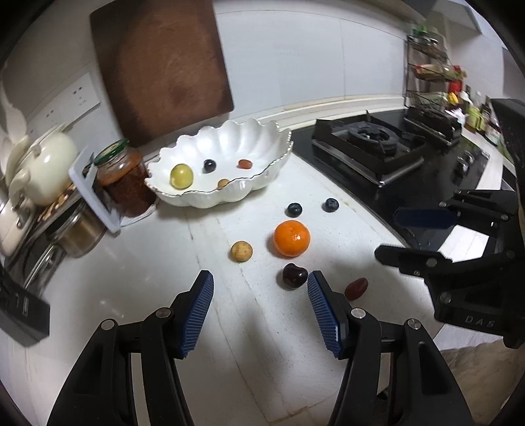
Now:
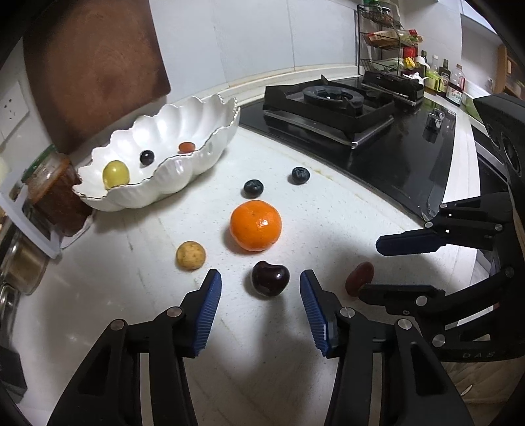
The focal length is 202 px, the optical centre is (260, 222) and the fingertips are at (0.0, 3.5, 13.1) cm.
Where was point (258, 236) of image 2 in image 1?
[292, 246]
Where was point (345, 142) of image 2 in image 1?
[374, 181]
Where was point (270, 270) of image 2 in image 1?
[295, 270]
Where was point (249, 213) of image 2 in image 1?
[288, 229]
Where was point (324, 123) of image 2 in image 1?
[359, 161]
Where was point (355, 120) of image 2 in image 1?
[383, 163]
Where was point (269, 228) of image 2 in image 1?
[301, 242]
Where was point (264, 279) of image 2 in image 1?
[290, 276]
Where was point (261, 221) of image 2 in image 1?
[296, 236]
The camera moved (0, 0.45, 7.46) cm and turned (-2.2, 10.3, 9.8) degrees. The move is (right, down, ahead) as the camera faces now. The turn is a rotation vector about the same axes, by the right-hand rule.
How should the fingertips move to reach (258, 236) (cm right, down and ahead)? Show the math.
Same point in image 1: (292, 246)
Lens distortion: small
With the camera's turn undone = (292, 246) rotated by (2.2, -10.3, -9.8) degrees = (258, 235)
Disparity in y = 235 - 236 = -1 px, too small to triangulate
Depth by eye: about 16.3 cm
Right of the camera = (x - centre x) * depth / focal length = (258 - 260) * 16.3 / 202 = -0.2 cm
Down from the camera = (y - centre y) * depth / focal length = (236 - 222) * 16.3 / 202 = 1.1 cm
Offset = (right, down, depth) - fingertips = (-0.2, 1.1, 16.3) - (0.0, 3.5, 13.1) = (-0.2, -2.4, 3.2) cm
Between the fingers? no
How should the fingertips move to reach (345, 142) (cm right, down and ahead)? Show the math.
Same point in image 1: (374, 181)
Lens distortion: too large to triangulate
Depth by eye: about 26.2 cm
Right of the camera: about 12.6 cm
Down from the camera: about -11.8 cm
Offset = (right, down, depth) - fingertips = (12.6, -11.8, 26.2) - (0.0, 3.5, 13.1) = (12.6, -15.3, 13.1) cm
Between the fingers? no
